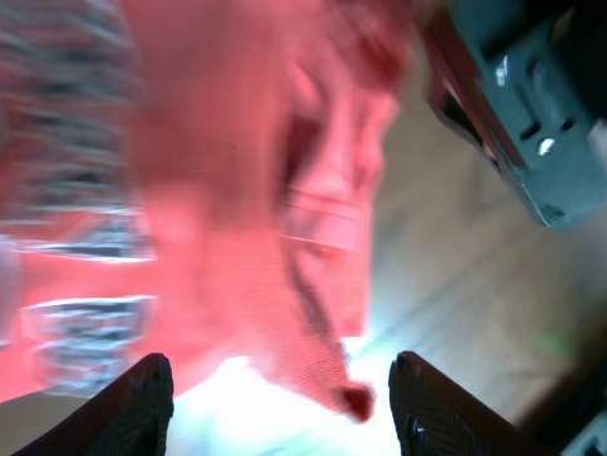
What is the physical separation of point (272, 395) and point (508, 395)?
181mm

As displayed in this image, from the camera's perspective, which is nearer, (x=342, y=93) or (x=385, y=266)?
(x=342, y=93)

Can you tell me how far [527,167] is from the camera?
10.7 centimetres

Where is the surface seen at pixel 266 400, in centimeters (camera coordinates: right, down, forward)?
(-2.3, 10.4, 24.7)

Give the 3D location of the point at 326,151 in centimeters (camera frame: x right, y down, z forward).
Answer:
(1.2, -3.9, 21.2)

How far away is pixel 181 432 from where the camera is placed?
0.232m

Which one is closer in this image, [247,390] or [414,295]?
[247,390]

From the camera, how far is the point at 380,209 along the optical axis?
0.256 metres

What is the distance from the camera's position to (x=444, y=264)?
0.904ft

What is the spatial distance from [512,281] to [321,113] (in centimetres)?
18.8

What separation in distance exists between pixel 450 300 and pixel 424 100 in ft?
0.432

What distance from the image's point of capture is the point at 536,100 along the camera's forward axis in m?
0.100

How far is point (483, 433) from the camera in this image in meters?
0.060

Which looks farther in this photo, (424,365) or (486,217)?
(486,217)

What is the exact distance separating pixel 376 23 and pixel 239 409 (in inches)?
9.00

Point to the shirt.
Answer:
(229,190)

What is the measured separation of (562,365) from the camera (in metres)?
0.320

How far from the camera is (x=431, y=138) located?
26.0cm
